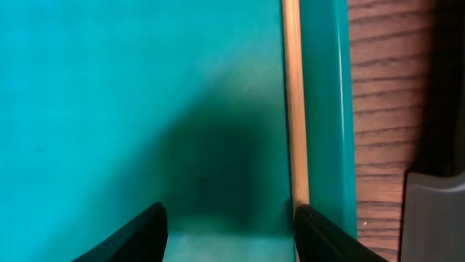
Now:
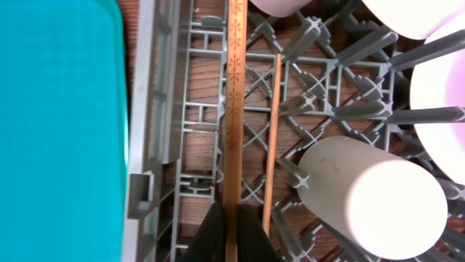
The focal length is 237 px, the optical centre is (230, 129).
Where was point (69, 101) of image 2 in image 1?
[180, 60]
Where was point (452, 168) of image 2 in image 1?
out of view
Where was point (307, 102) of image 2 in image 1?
out of view
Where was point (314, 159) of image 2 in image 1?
out of view
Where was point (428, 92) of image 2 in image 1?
out of view
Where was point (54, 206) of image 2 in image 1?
out of view
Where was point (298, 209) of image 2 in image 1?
out of view
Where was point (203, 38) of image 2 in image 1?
out of view
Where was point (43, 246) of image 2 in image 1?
out of view
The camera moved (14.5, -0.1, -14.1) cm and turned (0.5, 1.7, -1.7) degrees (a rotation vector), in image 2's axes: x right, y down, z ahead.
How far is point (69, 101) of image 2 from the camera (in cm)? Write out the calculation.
Match in image 1: (180, 60)
Lens distortion: small
With the camera's turn undone = (180, 60) rotated by (-0.5, -1.7, 1.7) degrees = (175, 60)
Shift in x = 175 - 69 = 106 px
Pixels from centre = 175 - 230 = -55 px
Depth = (focal length · move right - pixels from centre · move ahead) / shift = (237 · 14.5 - (-55) · (-14.1)) / 106 = (3436.5 - 775.5) / 106 = 2661 / 106 = 25.1 cm
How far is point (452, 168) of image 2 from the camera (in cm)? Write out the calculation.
Match in image 1: out of view, so can't triangulate
Depth by eye ≈ 18.5 cm
